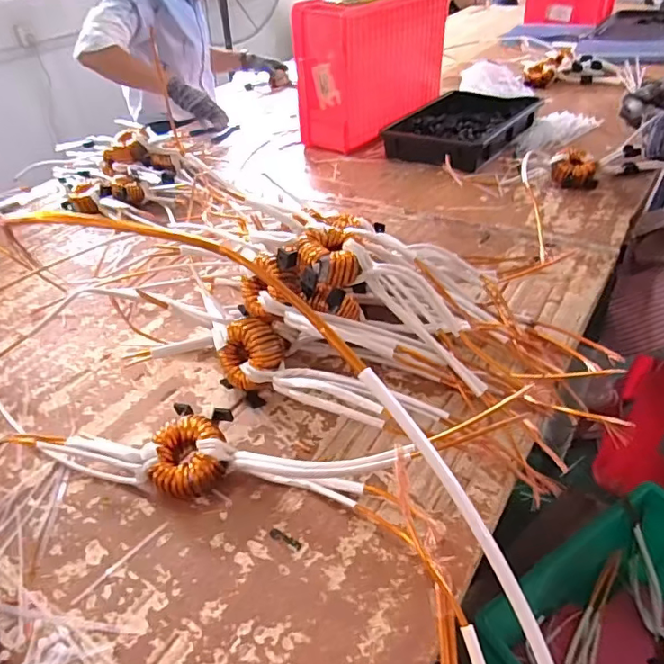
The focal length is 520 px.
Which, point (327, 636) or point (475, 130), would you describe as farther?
point (475, 130)

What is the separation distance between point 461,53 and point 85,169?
1386mm

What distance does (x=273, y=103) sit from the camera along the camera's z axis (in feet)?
5.128

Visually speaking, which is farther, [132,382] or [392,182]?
[392,182]

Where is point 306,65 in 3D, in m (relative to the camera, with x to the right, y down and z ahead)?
(-0.055, -0.565, 1.129)

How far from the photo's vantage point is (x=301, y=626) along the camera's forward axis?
0.400 metres

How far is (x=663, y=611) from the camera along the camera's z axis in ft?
2.910

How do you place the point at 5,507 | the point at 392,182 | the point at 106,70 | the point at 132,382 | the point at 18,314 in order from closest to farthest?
the point at 5,507
the point at 132,382
the point at 18,314
the point at 392,182
the point at 106,70

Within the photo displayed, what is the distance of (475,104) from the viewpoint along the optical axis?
1.349m

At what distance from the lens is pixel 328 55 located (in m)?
1.095

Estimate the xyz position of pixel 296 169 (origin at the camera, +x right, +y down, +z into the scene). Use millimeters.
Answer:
(-79, -357, 1164)

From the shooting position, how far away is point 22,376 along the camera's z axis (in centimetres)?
67.5

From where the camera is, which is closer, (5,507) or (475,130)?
(5,507)

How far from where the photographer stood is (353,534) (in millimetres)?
458

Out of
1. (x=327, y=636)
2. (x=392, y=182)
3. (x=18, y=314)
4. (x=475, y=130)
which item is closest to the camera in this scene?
(x=327, y=636)

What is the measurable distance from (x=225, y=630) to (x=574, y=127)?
48.41 inches

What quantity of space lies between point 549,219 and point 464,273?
0.317 meters

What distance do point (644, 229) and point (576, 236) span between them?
1.444ft

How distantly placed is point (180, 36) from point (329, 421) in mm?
1289

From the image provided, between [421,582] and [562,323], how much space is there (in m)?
0.396

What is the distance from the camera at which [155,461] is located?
1.638 ft

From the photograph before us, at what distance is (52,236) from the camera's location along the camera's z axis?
988 millimetres

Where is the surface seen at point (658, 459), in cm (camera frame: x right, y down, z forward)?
(75.2, 29.4, 121.2)
